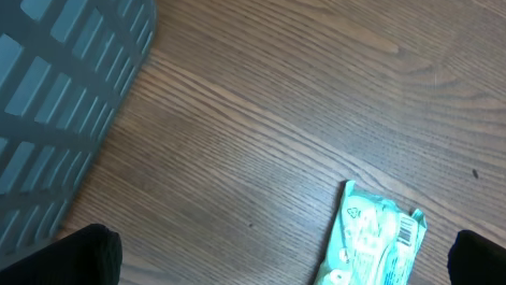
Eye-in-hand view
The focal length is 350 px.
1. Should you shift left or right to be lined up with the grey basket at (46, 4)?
left
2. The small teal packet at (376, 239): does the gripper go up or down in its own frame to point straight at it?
down
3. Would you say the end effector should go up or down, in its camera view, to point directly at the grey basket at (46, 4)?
up
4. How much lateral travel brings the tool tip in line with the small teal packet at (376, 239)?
right: 81 mm
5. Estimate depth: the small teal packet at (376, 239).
about 292 mm
